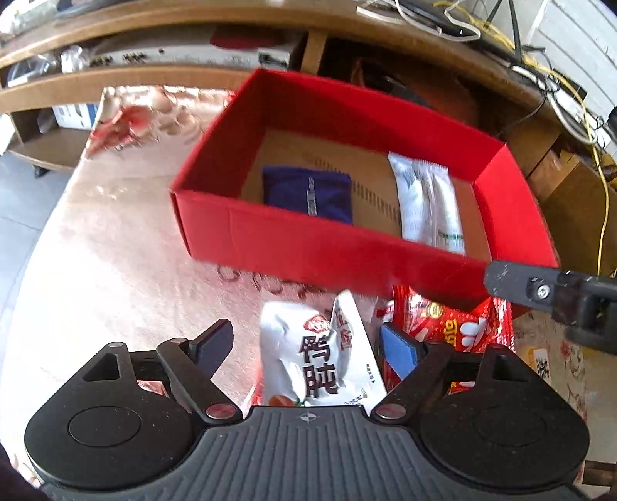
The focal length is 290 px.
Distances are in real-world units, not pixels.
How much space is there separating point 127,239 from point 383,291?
195 mm

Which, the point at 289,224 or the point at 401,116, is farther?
the point at 401,116

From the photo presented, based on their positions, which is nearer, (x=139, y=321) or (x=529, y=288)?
(x=529, y=288)

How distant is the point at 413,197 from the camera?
23.9 centimetres

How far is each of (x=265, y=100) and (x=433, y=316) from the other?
0.249m

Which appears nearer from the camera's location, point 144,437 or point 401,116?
point 144,437

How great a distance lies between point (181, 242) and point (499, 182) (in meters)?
0.320

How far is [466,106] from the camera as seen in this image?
361mm

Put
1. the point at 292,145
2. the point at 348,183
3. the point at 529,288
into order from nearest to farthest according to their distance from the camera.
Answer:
the point at 529,288 < the point at 348,183 < the point at 292,145

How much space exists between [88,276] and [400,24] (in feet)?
1.361

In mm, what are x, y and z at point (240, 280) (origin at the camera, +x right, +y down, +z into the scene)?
(-46, 14, 194)

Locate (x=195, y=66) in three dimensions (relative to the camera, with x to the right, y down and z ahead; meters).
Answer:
(-0.129, -0.220, 0.256)

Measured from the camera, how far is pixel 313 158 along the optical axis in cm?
27.2

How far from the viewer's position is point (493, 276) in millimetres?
112

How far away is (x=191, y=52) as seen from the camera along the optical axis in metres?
0.272

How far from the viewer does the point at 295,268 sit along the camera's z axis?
183 mm

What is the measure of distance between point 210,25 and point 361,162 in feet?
1.012

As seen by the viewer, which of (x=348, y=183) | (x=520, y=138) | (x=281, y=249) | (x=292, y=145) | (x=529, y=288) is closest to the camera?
(x=529, y=288)

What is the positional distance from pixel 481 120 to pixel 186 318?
0.583 metres

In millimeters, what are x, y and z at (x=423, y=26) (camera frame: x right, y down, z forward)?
(133, -270, 231)

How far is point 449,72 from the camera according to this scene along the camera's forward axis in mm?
359

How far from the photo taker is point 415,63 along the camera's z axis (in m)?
0.337

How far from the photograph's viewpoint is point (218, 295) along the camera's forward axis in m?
0.186
